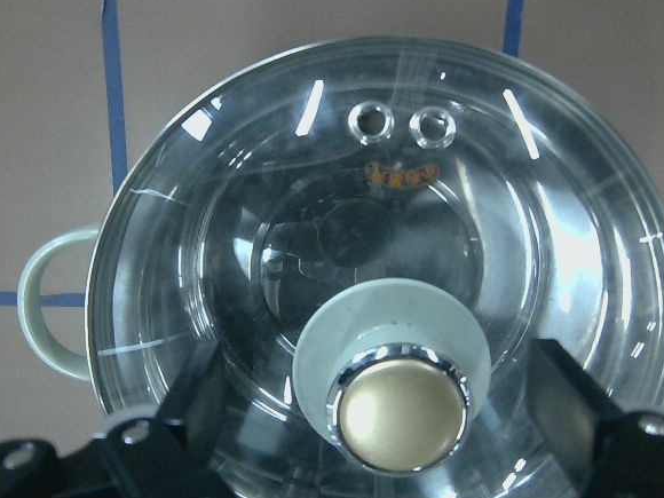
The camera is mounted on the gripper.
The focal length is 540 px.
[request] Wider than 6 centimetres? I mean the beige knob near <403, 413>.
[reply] no
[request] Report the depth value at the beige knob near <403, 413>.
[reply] 15.5 centimetres
